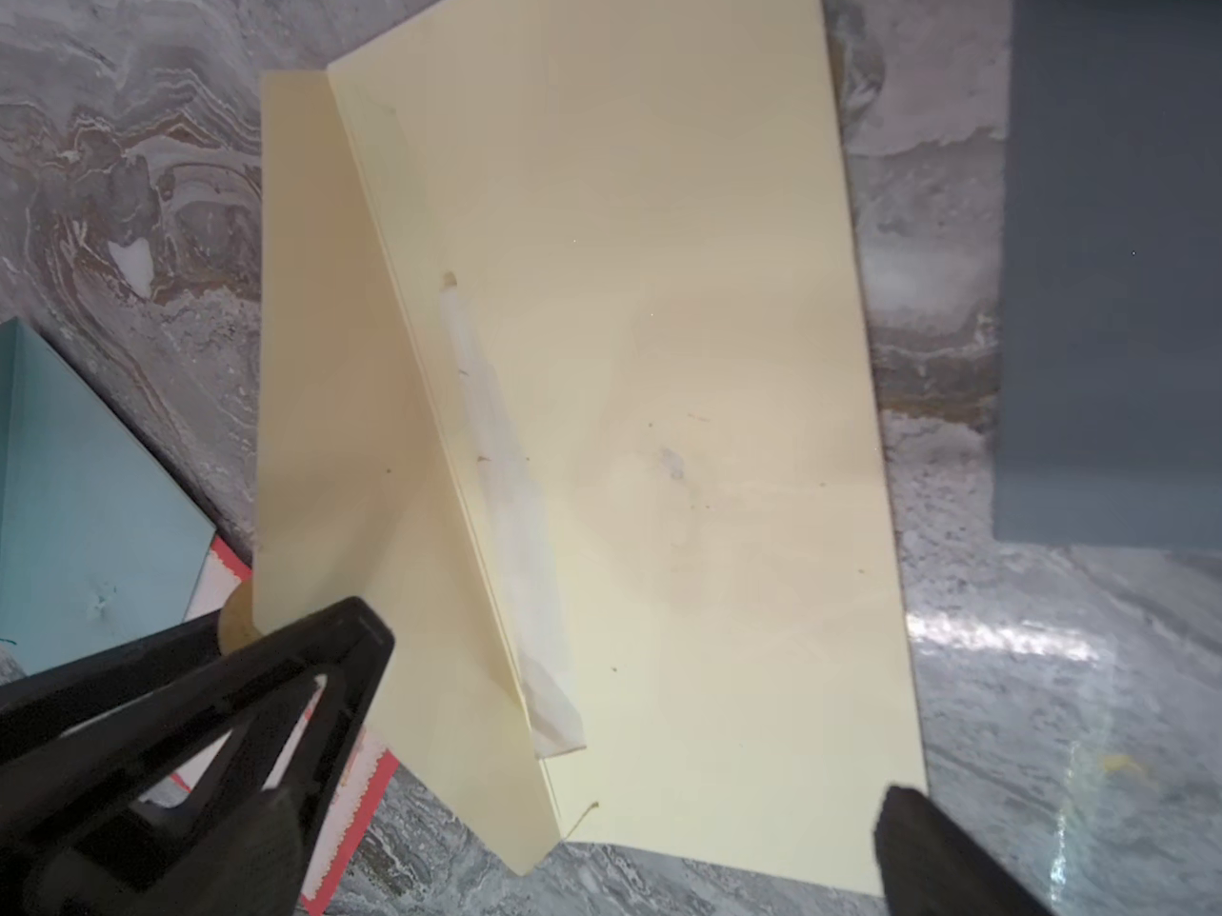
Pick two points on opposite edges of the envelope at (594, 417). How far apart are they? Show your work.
Actual size ≈ 13.0 cm
Endpoints: (258, 462), (870, 381)
Size in pixels = √((870 - 258)² + (462 - 381)²) = 617 px
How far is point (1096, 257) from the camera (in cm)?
10.9
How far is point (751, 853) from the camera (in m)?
0.184
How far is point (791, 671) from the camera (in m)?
0.159
